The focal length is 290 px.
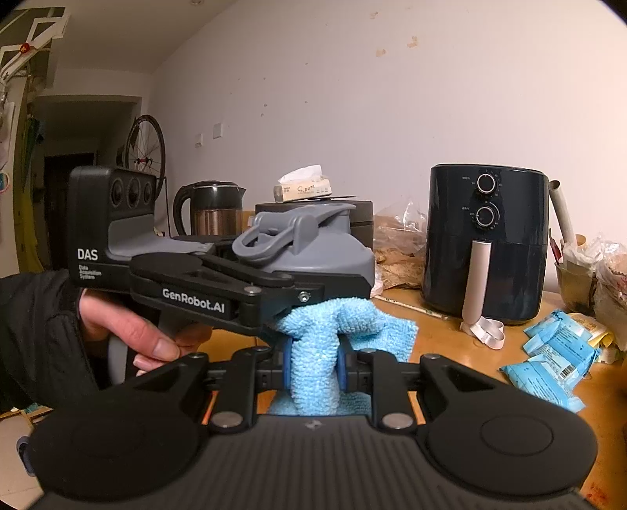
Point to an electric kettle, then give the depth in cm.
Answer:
(212,212), 80.5 cm

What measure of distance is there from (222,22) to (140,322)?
2.19 metres

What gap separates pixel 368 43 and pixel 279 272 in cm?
120.9

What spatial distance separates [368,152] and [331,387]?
41.83 inches

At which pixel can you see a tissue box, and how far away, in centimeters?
(304, 186), 65.9 centimeters

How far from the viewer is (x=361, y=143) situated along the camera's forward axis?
41.34 inches

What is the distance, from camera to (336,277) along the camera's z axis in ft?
0.50

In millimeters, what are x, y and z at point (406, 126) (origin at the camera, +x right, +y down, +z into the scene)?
(341, -494, 922)

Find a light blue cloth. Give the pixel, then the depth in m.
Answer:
[318,361], 0.110 m

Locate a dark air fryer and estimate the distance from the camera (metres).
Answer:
[486,243], 0.403 metres

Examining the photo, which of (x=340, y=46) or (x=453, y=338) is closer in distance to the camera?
(x=453, y=338)

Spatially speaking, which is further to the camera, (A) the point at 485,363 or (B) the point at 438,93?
(B) the point at 438,93

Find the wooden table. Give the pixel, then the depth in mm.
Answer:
[451, 337], 433 mm

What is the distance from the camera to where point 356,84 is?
1.00 metres

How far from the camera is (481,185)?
1.397ft

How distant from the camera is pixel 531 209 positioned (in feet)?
1.31

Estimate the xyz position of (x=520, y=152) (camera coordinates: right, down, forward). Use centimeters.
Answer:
(65.9, -35.4, 69.2)

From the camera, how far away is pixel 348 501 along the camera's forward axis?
34mm

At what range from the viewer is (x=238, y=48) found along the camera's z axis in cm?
137.4

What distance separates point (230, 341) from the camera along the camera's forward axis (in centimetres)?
43.1

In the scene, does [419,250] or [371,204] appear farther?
[419,250]

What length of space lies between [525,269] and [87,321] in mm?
600
